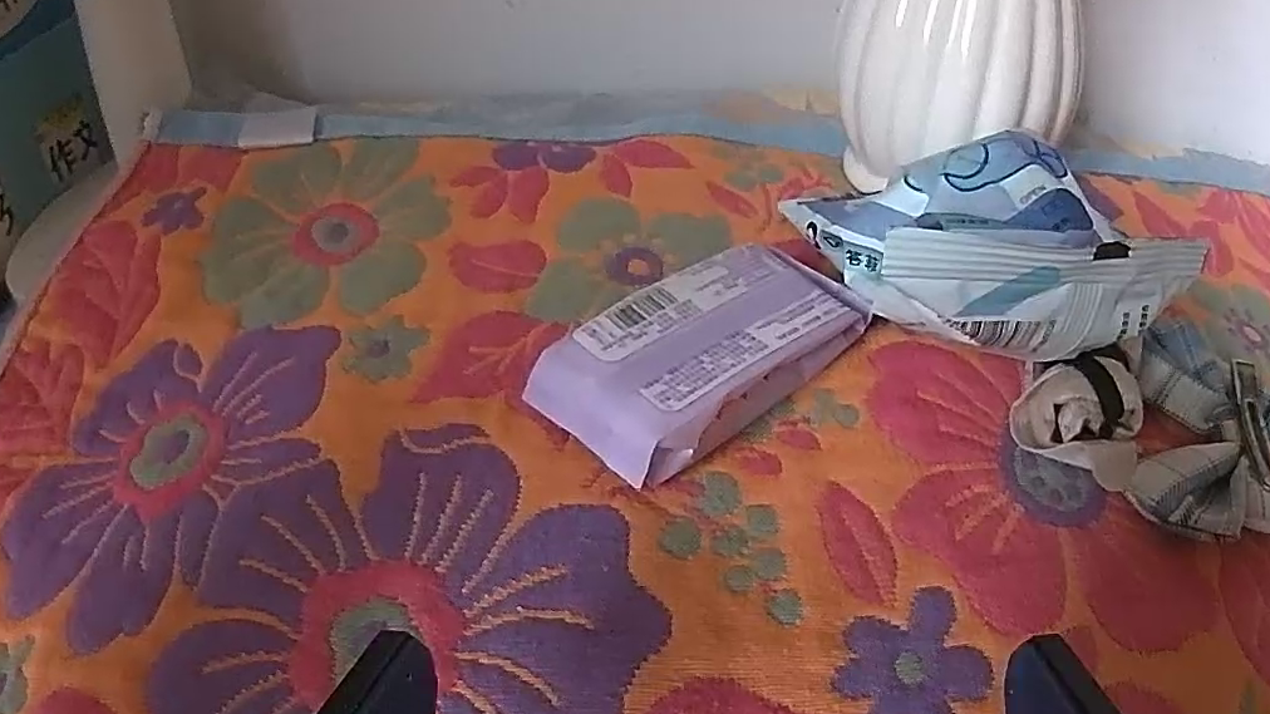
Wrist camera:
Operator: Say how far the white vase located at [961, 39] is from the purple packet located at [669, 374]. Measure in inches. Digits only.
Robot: 5.8
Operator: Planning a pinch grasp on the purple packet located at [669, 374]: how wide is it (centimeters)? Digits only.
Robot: 4.3
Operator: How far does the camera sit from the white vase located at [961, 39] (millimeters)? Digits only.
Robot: 212
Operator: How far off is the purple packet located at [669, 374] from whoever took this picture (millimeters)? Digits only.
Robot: 173
